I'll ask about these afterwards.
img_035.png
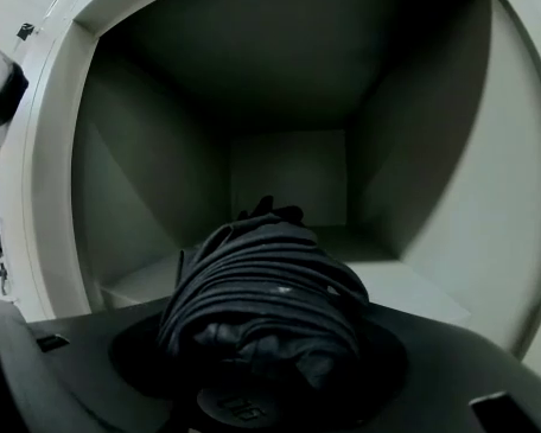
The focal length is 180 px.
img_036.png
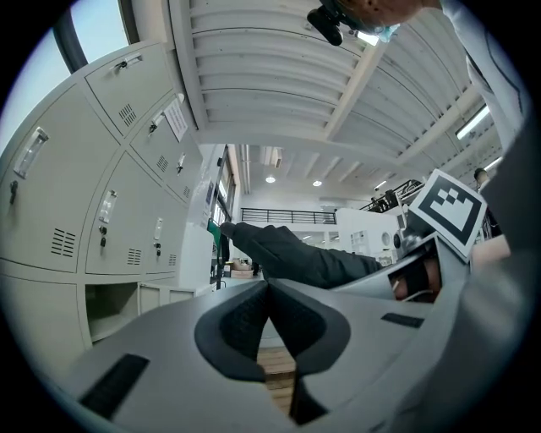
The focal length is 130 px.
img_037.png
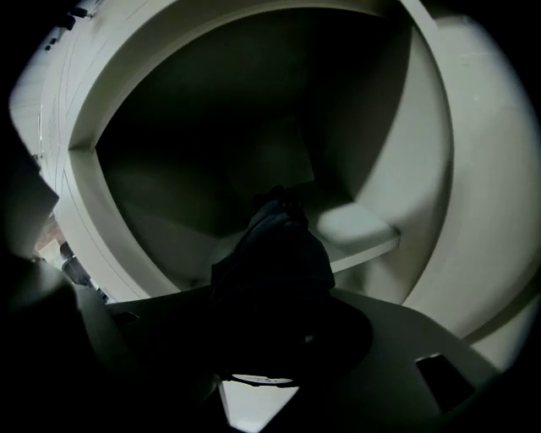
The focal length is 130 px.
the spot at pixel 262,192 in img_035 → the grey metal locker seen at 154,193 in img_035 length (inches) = 10.7
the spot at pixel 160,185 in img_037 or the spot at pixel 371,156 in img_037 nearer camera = spot at pixel 371,156 in img_037
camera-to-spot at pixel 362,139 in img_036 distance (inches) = 64.4
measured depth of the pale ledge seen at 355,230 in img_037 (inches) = 6.2
